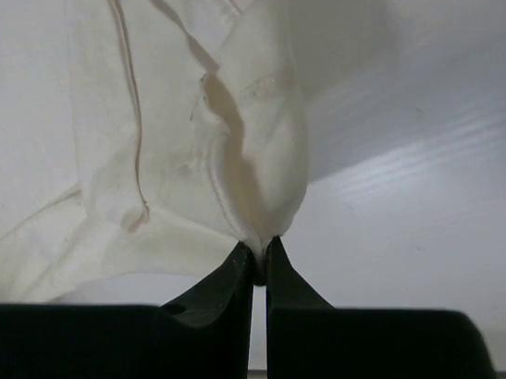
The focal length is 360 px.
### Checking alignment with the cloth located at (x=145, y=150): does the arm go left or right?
The answer is left.

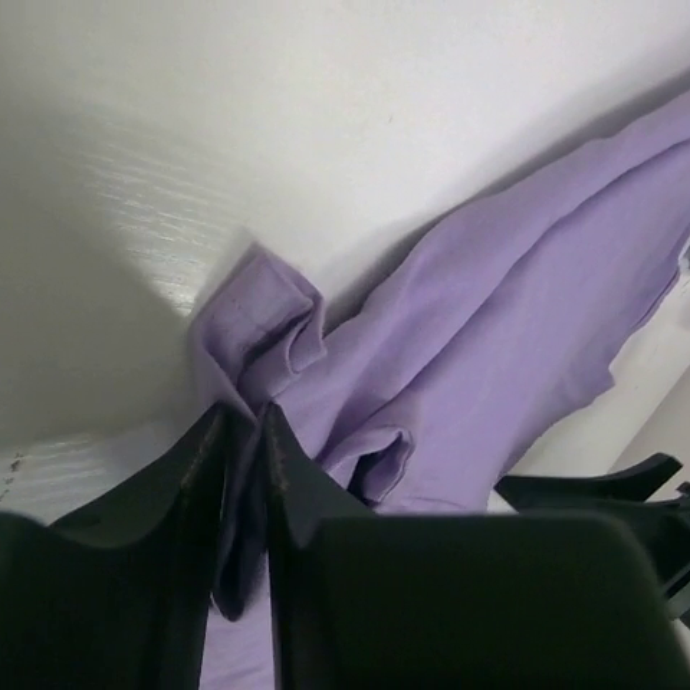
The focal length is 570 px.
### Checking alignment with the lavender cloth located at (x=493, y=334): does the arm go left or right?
The answer is right.

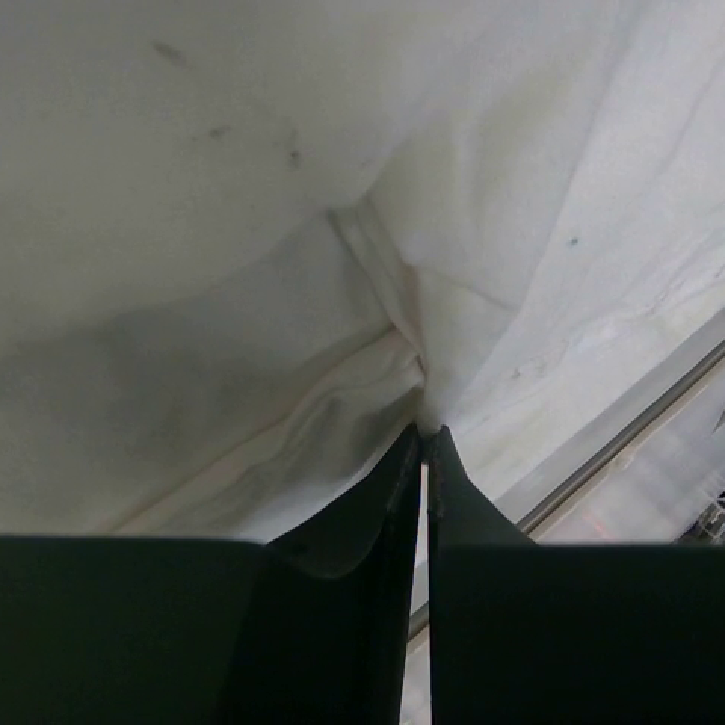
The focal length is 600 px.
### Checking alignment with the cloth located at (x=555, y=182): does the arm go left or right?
The answer is right.

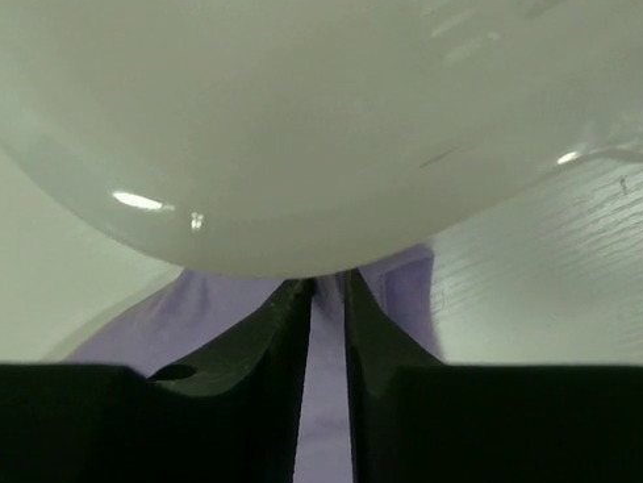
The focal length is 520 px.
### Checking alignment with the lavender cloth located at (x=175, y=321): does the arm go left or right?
The answer is left.

